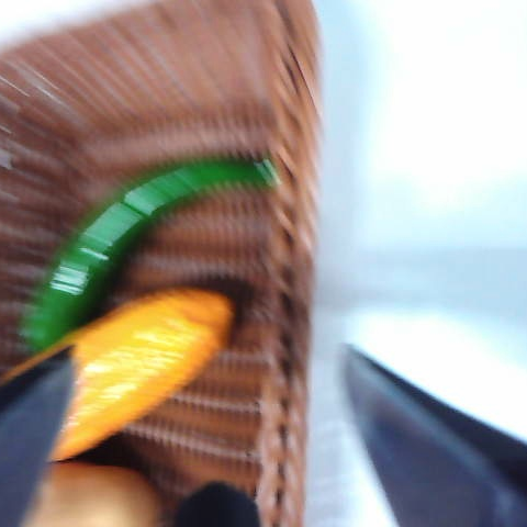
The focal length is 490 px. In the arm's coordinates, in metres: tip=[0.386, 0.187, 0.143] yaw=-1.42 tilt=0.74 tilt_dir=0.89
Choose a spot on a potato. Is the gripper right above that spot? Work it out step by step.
Potato: at (97, 497)
Spot straight below the gripper: (213, 380)
Gap right in the picture ≈ 0.025 m (as if seen from straight overhead; perspective puts the point's pixel left of the landing spot)
Gap up in the picture ≈ -0.007 m
Picture right, in the arm's axes = (cos(yaw), sin(yaw)) = (cos(-1.42), sin(-1.42)) = (0.150, -0.989)
Picture up, in the arm's axes = (-sin(yaw), cos(yaw)) = (0.989, 0.150)
Move = gap right * picture right + gap up * picture up = 0.025 * (0.150, -0.989) + (-0.007) * (0.989, 0.150) = (-0.003, -0.026) m
New position = tip + move = (0.386, 0.187) + (-0.003, -0.026) = (0.383, 0.161) m
Length of the move = sqrt((-0.003)^2 + (-0.026)^2) = 0.026 m
Lined up (within 0.02 m)? 0.026 >= 0.02, so no
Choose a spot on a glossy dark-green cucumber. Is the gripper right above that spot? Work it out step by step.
Glossy dark-green cucumber: at (125, 235)
Spot straight below the gripper: (213, 380)
Gap right in the picture ≈ -0.087 m
Gap up in the picture ≈ 0.058 m
Picture right, in the arm's axes = (cos(yaw), sin(yaw)) = (cos(-1.42), sin(-1.42)) = (0.150, -0.989)
Picture up, in the arm's axes = (-sin(yaw), cos(yaw)) = (0.989, 0.150)
Move = gap right * picture right + gap up * picture up = -0.087 * (0.150, -0.989) + 0.058 * (0.989, 0.150) = (0.044, 0.095) m
New position = tip + move = (0.386, 0.187) + (0.044, 0.095) = (0.430, 0.282) m
Length of the move = sqrt(0.044^2 + 0.095^2) = 0.105 m
Lined up (within 0.02 m)? 0.105 >= 0.02, so no
